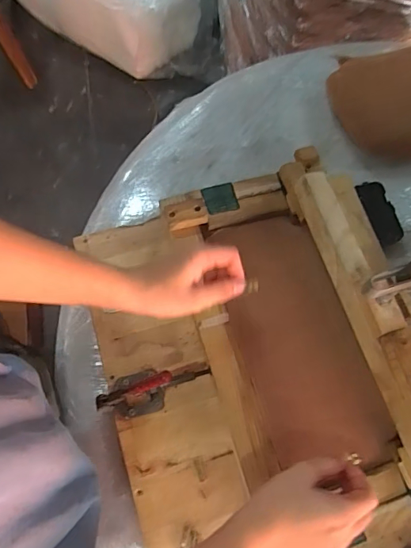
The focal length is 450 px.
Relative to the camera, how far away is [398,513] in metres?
0.507

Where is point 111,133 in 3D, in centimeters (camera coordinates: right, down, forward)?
(-35.4, -53.0, 174.2)

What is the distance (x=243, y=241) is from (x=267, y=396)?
0.708 feet

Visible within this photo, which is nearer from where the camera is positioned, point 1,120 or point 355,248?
point 355,248

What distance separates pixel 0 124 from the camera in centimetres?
183.4

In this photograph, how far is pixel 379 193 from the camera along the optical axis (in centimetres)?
71.1

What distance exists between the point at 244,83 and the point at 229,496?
26.44 inches

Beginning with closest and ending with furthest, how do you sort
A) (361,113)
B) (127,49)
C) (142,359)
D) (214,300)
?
(214,300) → (142,359) → (361,113) → (127,49)

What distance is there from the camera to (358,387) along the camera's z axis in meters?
0.532

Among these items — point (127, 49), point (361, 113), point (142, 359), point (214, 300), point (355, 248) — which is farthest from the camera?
point (127, 49)

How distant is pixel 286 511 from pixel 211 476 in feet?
0.525

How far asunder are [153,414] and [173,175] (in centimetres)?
39.8

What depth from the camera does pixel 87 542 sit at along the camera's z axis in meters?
0.401

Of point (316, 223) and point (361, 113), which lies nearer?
point (316, 223)

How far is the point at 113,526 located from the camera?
0.553m

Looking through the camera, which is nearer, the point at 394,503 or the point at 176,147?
the point at 394,503

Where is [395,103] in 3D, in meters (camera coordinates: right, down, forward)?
(0.328, -0.292, 0.760)

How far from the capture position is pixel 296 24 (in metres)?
0.999

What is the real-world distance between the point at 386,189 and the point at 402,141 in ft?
0.330

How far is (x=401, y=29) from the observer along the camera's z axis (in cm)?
102.5

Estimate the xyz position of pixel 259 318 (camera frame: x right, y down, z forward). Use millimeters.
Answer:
(72, 59, 580)

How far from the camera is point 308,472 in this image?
445 mm

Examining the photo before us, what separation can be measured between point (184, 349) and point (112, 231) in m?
0.216
